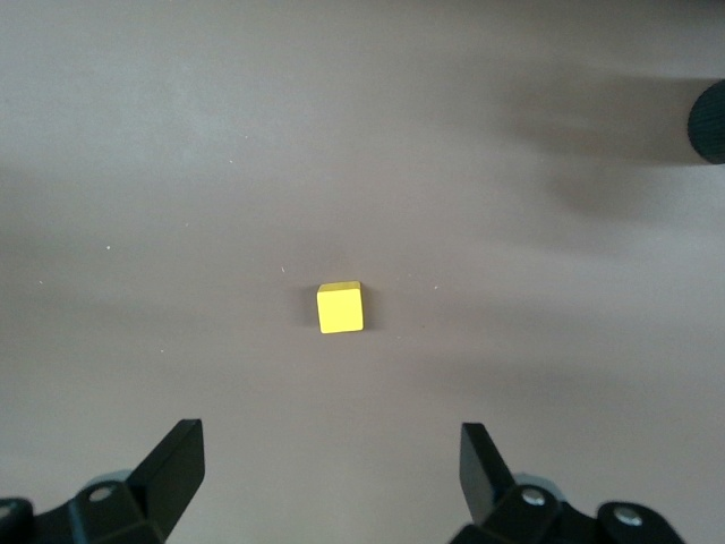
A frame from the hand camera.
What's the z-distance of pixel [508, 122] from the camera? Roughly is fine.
508 mm
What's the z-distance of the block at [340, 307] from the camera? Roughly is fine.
506 mm
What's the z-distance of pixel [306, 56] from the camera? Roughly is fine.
498 mm
